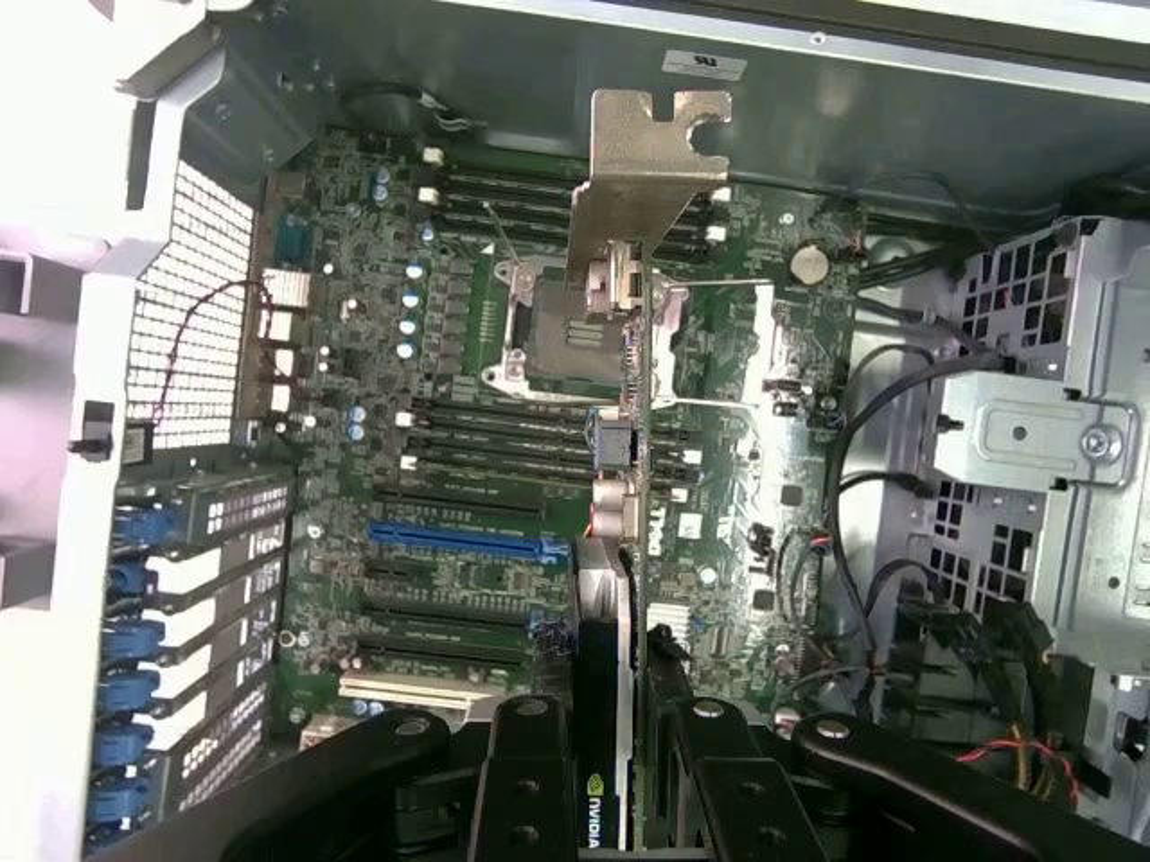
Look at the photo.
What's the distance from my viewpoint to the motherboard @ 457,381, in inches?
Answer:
Approximately 14.7 in.
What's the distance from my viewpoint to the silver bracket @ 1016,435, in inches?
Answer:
Approximately 11.8 in.
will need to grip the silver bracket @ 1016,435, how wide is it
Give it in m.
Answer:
Approximately 0.049 m.
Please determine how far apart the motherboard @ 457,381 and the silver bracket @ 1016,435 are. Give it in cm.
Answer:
Approximately 26.2 cm.
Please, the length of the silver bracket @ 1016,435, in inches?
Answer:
Approximately 3.2 in.
